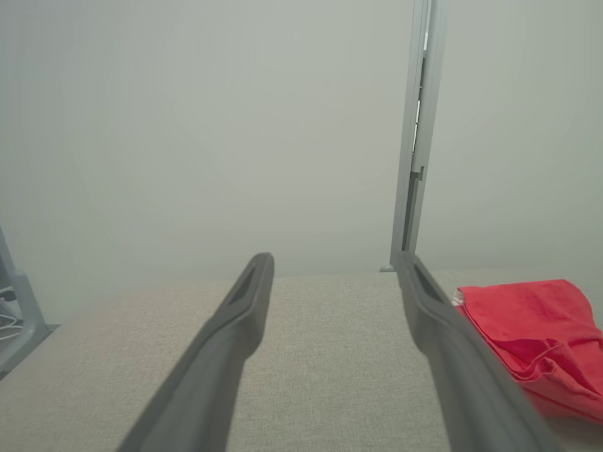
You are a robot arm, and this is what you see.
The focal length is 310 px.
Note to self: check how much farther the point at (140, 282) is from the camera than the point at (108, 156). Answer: 13.0cm
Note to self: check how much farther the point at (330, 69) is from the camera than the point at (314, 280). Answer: 13.4cm
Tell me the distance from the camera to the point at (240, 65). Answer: 59.9cm
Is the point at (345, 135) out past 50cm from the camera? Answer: yes
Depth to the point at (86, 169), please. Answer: 65.7cm
